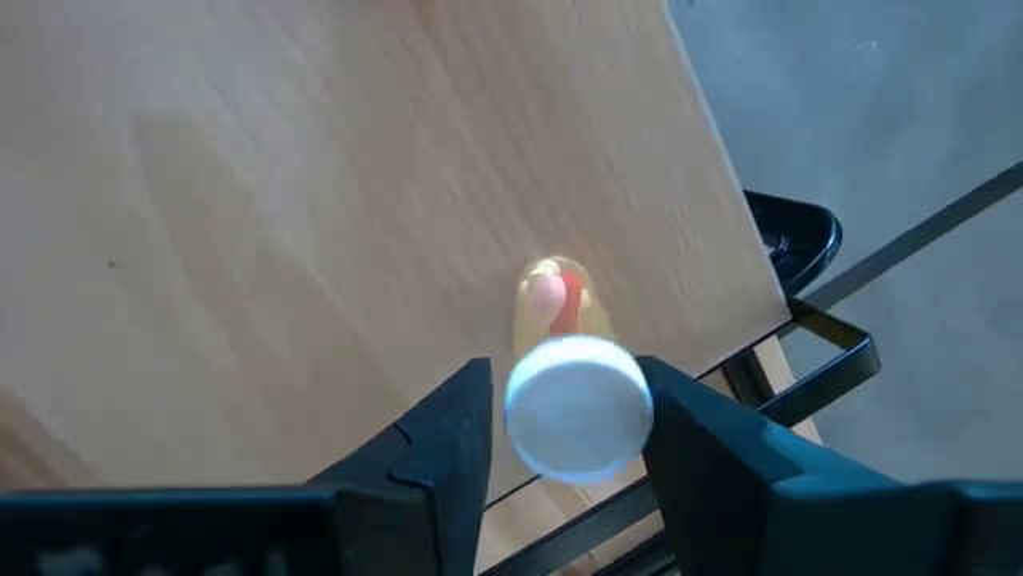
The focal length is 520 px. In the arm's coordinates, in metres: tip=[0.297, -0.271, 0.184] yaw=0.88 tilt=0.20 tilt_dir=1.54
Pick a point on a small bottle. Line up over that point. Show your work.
Small bottle: pixel (577, 394)
Where the gripper would land: (572, 376)
Error right in the image ≈ -0.004 m
Error up in the image ≈ 0.005 m, after correcting for the viewing angle (in raw pixels, the point is below the landing spot)
Image right, in the arm's axes = (cos(yaw), sin(yaw)) = (cos(0.88), sin(0.88)) = (0.637, 0.771)
Image up, in the arm's axes = (-sin(yaw), cos(yaw)) = (-0.771, 0.637)
Move = error right × image right + error up × image up = -0.004 × (0.637, 0.771) + 0.005 × (-0.771, 0.637) = (-0.006, 0.000) m
Target = tip + move = (0.297, -0.271) + (-0.006, 0.000) = (0.291, -0.271) m
Length of the move = √((-0.006)² + 0.000²) = 0.006 m
Lined up before moving (within 0.02 m)? 0.006 < 0.02, so yes
